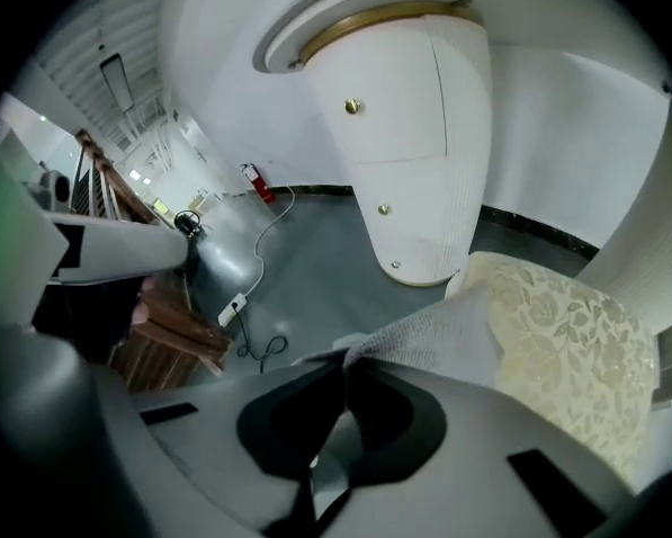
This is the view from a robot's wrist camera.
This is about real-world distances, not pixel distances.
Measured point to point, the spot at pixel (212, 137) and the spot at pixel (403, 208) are 299.3 centimeters apart.
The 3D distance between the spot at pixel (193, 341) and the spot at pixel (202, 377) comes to 33.5 centimeters.
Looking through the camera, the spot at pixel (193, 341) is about 66.4 centimeters away.
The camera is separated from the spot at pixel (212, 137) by 180.3 centimeters.
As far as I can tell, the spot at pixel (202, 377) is 77.3 centimeters from the camera.
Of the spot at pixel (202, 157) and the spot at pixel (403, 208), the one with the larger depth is the spot at pixel (202, 157).
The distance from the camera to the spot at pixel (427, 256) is 48.0 centimeters.
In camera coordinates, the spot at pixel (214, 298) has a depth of 118.0 centimeters.
